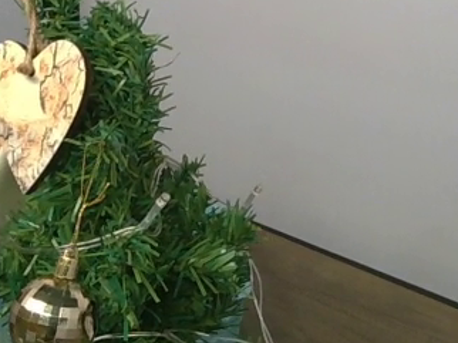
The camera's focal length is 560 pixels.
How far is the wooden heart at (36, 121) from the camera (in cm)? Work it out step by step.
Physical span ≈ 6.4 cm
Edge pixels: (36, 56), (36, 184)
Span in pixels = 184 - 56 = 128 px
Depth = focal length * physical span / span in pixels = 560 * 6.4 / 128 = 28.0 cm
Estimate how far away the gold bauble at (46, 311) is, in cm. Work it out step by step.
Physical span ≈ 3.4 cm
Edge pixels: (10, 322), (88, 299)
Span in pixels = sqrt((88 - 10)^2 + (322 - 299)^2) = 81 px
Depth = focal length * physical span / span in pixels = 560 * 3.4 / 81 = 23.5 cm
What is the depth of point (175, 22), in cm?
94.0
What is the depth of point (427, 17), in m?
0.695
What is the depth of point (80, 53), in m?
0.264
